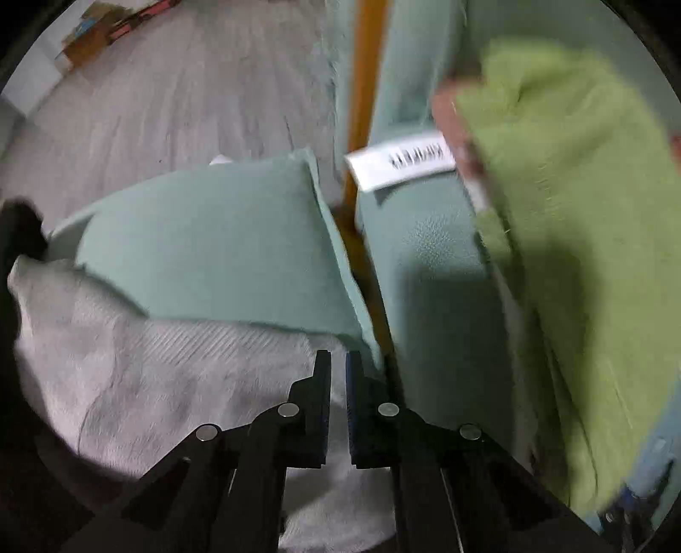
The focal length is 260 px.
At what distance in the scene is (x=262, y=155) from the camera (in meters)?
0.56

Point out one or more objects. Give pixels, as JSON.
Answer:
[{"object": "mint-green cushion", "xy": [213, 242]}, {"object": "white knitted cloth", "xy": [140, 374]}, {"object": "white label", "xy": [400, 163]}]
